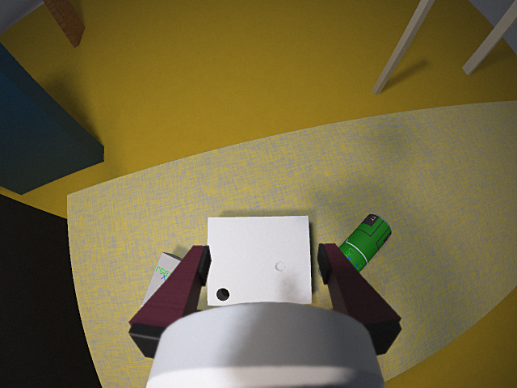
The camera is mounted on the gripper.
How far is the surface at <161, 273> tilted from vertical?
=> roughly 90 degrees
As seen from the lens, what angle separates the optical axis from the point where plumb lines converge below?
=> roughly 16 degrees
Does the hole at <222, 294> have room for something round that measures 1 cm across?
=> yes
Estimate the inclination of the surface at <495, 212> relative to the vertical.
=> roughly 90 degrees
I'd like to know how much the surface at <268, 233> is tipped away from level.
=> roughly 0 degrees
